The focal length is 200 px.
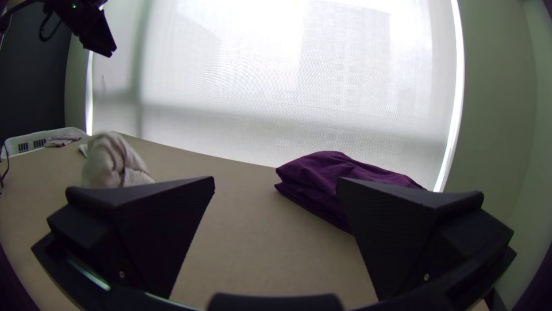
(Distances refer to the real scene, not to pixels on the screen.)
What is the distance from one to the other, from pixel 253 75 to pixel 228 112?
0.153m

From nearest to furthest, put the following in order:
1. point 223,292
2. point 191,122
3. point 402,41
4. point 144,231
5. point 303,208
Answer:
point 144,231, point 223,292, point 303,208, point 402,41, point 191,122

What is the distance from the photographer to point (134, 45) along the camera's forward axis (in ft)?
2.253

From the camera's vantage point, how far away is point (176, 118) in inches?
27.53

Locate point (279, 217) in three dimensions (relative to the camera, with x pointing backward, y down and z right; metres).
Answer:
(-0.333, 0.154, 0.005)

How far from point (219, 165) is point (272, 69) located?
0.338 meters

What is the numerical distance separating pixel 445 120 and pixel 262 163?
70.5cm

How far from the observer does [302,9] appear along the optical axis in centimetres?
56.1

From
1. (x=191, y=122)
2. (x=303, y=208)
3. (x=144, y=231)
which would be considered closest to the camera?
(x=144, y=231)

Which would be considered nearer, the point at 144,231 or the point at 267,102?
the point at 144,231

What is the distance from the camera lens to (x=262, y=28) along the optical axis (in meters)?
0.594

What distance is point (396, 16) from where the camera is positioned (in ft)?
1.658

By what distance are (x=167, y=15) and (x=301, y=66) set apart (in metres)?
0.614

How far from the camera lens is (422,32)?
0.495m

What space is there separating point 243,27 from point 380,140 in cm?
60.0

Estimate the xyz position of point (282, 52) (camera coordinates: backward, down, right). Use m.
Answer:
(-0.599, -0.254, 0.018)

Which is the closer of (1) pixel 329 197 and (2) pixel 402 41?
(1) pixel 329 197

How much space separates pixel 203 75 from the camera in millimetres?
654

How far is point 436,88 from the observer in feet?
1.715

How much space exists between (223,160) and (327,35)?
0.513 m

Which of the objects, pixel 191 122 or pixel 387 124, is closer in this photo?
pixel 387 124

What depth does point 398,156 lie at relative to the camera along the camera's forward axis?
0.589 m

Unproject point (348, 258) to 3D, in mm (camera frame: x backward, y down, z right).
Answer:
(-230, 183, 105)
